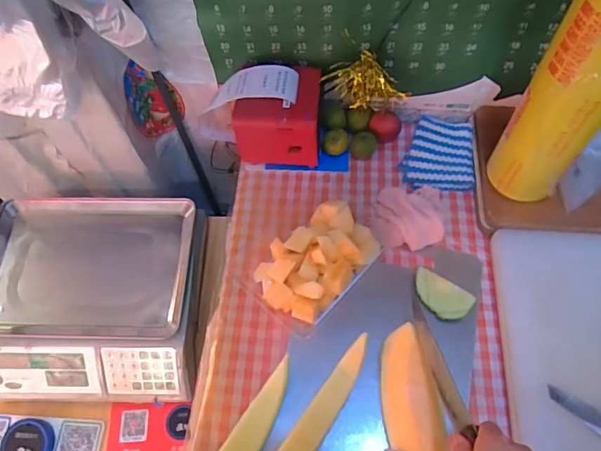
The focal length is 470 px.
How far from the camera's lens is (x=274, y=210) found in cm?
72.6

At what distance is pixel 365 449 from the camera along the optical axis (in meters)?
0.558

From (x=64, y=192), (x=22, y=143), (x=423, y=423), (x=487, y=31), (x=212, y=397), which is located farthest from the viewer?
(x=64, y=192)

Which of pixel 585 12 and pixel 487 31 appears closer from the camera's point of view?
pixel 585 12

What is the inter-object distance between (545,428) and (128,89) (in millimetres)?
745

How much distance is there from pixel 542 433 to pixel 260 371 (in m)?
0.346

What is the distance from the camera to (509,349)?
1.951 feet

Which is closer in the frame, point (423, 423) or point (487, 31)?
point (423, 423)

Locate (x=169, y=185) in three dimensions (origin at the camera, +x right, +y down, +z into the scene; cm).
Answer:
(-26.9, -8.3, 95.8)

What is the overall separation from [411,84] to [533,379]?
0.457 meters

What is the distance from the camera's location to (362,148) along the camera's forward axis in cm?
74.7

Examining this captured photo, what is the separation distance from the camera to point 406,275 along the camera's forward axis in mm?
664

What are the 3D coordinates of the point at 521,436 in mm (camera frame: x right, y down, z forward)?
(260, 249, 549)

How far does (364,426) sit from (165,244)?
417 millimetres

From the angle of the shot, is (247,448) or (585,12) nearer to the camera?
(585,12)

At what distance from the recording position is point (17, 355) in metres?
0.726

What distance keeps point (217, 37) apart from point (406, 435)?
23.21 inches

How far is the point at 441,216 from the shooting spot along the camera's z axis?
0.682m

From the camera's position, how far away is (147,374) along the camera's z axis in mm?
728

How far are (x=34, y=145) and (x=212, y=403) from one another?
505 millimetres

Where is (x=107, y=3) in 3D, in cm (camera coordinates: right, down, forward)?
(-19.0, -21.8, 45.7)

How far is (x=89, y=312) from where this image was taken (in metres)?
0.719

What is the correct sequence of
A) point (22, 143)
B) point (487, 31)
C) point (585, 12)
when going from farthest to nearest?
point (22, 143) > point (487, 31) > point (585, 12)
